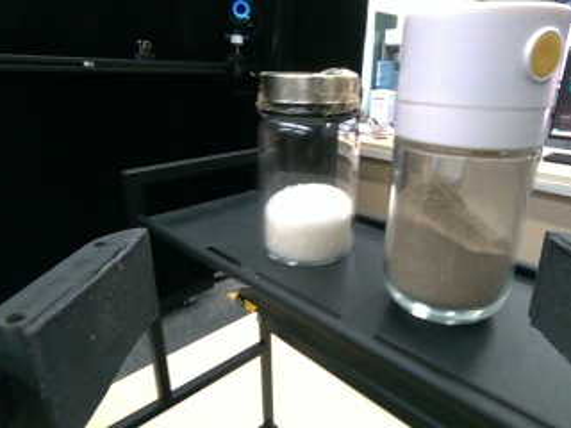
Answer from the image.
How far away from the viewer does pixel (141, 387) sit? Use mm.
541 mm
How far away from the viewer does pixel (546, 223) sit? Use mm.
1333 mm
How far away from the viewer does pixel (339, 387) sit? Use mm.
546 mm
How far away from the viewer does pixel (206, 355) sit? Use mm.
607 mm
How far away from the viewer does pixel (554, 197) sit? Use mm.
1297 mm
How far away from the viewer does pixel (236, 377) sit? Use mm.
562 mm
